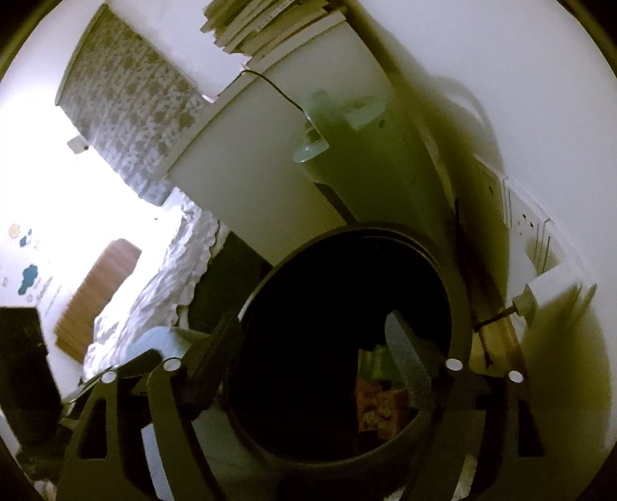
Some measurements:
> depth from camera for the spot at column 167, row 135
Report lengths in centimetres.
Roughly 149.0 centimetres from the viewpoint.
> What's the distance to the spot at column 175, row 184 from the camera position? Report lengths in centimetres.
About 54.3 centimetres from the camera.
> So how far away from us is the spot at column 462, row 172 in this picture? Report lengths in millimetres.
That's 366 millimetres.
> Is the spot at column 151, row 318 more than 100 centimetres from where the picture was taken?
Nope.
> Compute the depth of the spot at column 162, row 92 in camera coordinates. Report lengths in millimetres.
1230 millimetres or so.
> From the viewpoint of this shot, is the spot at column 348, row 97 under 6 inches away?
Nope.
